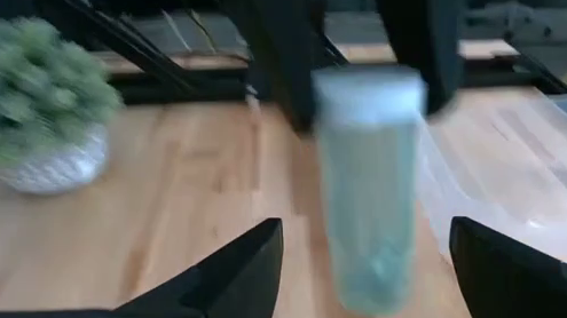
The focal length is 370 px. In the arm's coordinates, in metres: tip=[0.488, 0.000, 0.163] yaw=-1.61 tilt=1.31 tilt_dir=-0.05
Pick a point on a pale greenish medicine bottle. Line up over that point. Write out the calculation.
Pale greenish medicine bottle: at (370, 191)
Where the gripper would land: (374, 230)
Offset right in the picture ≈ -0.003 m
Offset up in the picture ≈ -0.008 m, after correcting for the viewing angle (in raw pixels, the point is above the landing spot)
Picture right, in the arm's axes = (cos(yaw), sin(yaw)) = (cos(-1.61), sin(-1.61)) = (-0.039, -0.999)
Picture up, in the arm's axes = (-sin(yaw), cos(yaw)) = (0.999, -0.039)
Move = offset right × picture right + offset up × picture up = -0.003 × (-0.039, -0.999) + (-0.008) × (0.999, -0.039) = (-0.008, 0.003) m
New position = tip + move = (0.488, 0.000) + (-0.008, 0.003) = (0.480, 0.003) m
Length of the move = √((-0.008)² + 0.003²) = 0.009 m
Lined up before the move (within 0.02 m)? 0.009 < 0.02, so yes
